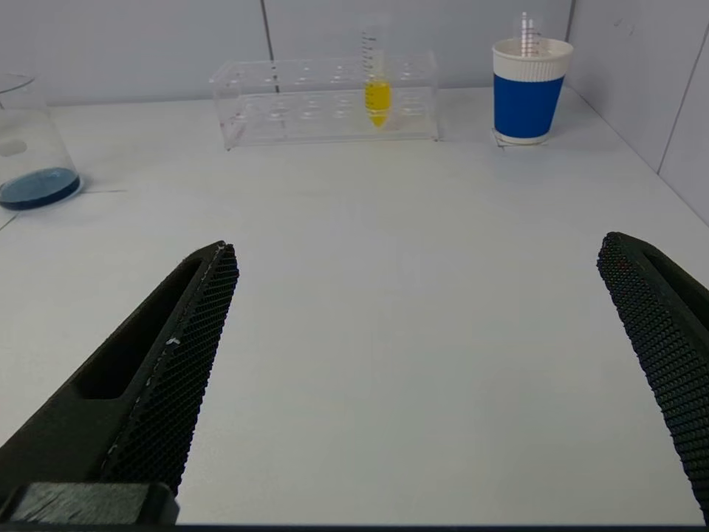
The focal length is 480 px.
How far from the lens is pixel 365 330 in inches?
11.89

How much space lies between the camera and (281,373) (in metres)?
0.279

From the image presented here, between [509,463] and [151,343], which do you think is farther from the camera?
[509,463]

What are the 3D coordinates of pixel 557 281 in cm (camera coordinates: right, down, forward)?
(14.0, 1.0, 32.4)

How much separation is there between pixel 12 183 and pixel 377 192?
1.068 feet

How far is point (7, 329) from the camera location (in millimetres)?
329

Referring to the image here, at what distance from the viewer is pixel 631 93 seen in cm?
47.6

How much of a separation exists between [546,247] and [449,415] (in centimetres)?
17.1

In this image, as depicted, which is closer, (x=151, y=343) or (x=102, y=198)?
(x=151, y=343)

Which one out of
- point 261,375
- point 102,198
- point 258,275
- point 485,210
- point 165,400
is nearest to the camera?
point 165,400

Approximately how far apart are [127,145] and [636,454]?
57.8 cm

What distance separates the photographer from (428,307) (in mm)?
314

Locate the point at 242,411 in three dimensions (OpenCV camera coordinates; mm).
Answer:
(-60, 78, 260)

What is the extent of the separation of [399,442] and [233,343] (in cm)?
12.4

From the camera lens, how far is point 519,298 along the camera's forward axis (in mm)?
313

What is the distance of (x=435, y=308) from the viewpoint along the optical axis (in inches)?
12.27

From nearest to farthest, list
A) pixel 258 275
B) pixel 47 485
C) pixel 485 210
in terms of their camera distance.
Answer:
1. pixel 47 485
2. pixel 258 275
3. pixel 485 210

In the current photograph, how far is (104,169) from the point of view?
52.3 centimetres

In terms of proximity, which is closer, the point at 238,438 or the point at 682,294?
the point at 682,294

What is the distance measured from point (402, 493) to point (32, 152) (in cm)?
43.1

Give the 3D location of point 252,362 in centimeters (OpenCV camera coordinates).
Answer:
(-6.0, 5.7, 28.8)

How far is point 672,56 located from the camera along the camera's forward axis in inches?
15.93

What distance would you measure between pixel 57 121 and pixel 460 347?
63.3 centimetres
